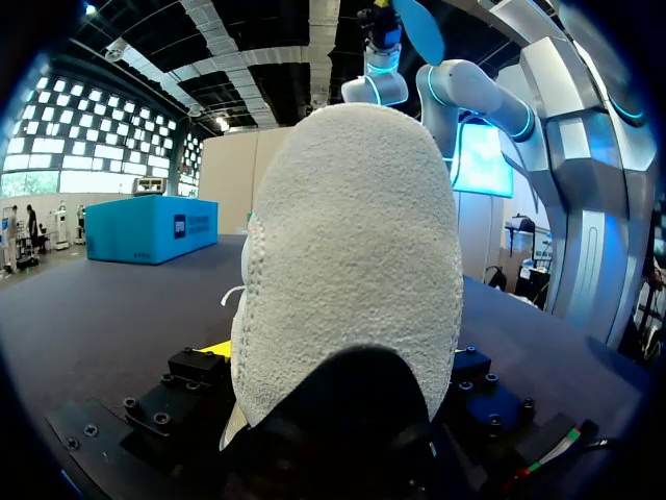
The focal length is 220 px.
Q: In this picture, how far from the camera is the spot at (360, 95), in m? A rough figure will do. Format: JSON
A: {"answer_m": 0.5}
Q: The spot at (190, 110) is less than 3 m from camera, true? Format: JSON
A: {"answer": false}
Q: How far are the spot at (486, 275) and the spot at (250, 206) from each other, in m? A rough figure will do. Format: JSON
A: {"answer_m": 2.9}
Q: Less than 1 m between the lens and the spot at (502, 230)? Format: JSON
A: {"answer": false}
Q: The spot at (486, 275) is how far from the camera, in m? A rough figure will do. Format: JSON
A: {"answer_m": 2.1}
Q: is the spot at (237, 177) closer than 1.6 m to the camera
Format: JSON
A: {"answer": false}
